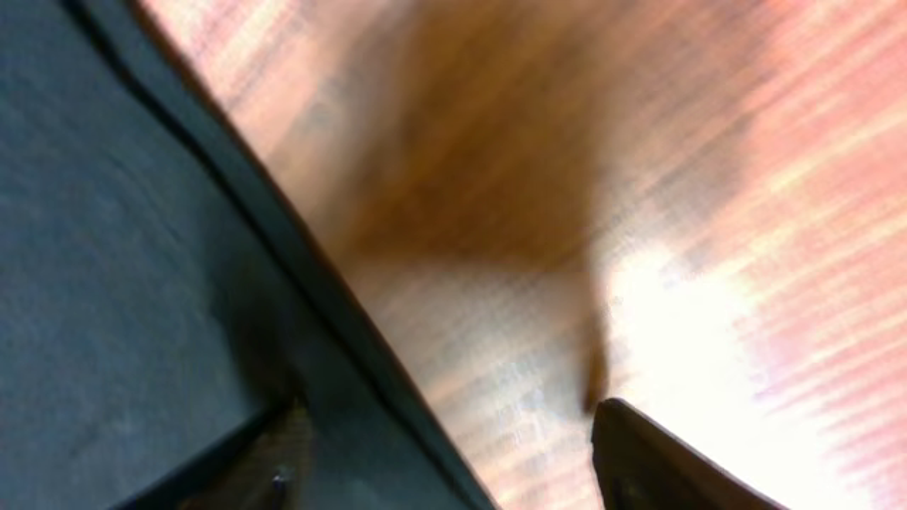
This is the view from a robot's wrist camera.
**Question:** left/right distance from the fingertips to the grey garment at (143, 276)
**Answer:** 6 cm to the left

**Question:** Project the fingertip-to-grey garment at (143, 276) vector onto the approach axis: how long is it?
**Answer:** approximately 1 cm

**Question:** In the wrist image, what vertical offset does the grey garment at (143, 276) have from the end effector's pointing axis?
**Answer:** 3 cm up

